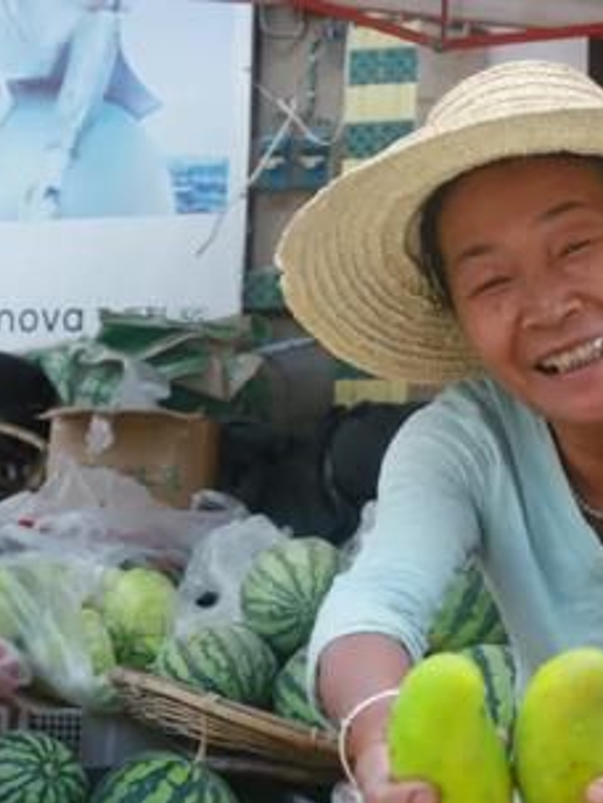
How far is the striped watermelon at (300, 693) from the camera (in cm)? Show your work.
Endpoints: (300, 648), (323, 729)
True span ≈ 19.2 cm
Span in the image = √((323 − 300)² + (729 − 648)²) = 84 px
Focal length ≈ 1630 px
Distance = focal length × true span ÷ span in the image = 1630 × 19.2 ÷ 84 = 372.6 cm
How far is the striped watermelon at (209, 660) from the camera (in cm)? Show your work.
Endpoints: (164, 642), (276, 677)
True span ≈ 27.2 cm
Span in the image = √((276 − 164)² + (677 − 642)²) = 117 px
Distance = focal length × true span ÷ span in the image = 1630 × 27.2 ÷ 117 = 378.9 cm
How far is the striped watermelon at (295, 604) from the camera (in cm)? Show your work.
Endpoints: (329, 542), (276, 655)
True span ≈ 30.8 cm
Span in the image = √((329 − 276)² + (655 − 542)²) = 125 px
Distance = focal length × true span ÷ span in the image = 1630 × 30.8 ÷ 125 = 401.6 cm
